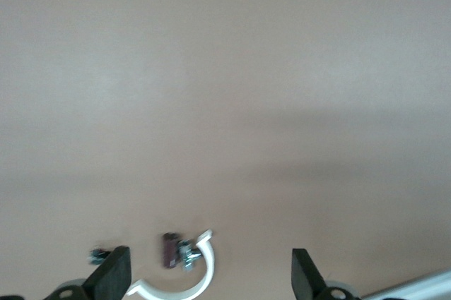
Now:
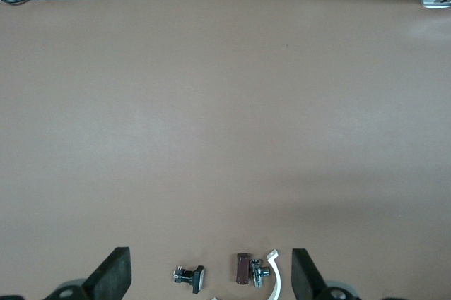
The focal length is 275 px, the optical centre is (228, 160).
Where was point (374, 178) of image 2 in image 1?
[332, 151]
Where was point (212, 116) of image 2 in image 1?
[129, 65]
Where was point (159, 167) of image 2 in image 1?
[63, 130]
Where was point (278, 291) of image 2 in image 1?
[210, 274]
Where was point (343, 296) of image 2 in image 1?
on the gripper
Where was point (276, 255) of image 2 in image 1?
[210, 236]
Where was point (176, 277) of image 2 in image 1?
[93, 258]
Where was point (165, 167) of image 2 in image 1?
[72, 130]
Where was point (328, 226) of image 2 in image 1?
[272, 206]
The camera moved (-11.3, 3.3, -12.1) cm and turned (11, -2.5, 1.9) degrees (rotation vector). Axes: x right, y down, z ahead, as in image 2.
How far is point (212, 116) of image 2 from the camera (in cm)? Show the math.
Same point in image 1: (129, 65)
Lens distortion: small
Without the rotation = (129, 65) rotated by (-11, 2.5, -1.9) degrees = (144, 125)
Parallax in x = 144 - 212 = -68 px
Pixels from centre = 144 - 228 = -84 px
Depth = (focal length · move right - pixels from centre · move ahead) / parallax = (275 · (-11.3) - (-84) · (-12.1)) / (-68) = (-3107.5 - 1016.4) / (-68) = -4123.9 / (-68) = 60.6 cm
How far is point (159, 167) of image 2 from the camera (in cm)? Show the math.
Same point in image 1: (63, 130)
Lens distortion: small
Without the rotation = (63, 130) rotated by (-11, 2.5, -1.9) degrees = (79, 188)
Parallax in x = 79 - 159 = -80 px
Pixels from centre = 79 - 228 = -149 px
Depth = (focal length · move right - pixels from centre · move ahead) / parallax = (275 · (-11.3) - (-149) · (-12.1)) / (-80) = (-3107.5 - 1802.9) / (-80) = -4910.4 / (-80) = 61.4 cm
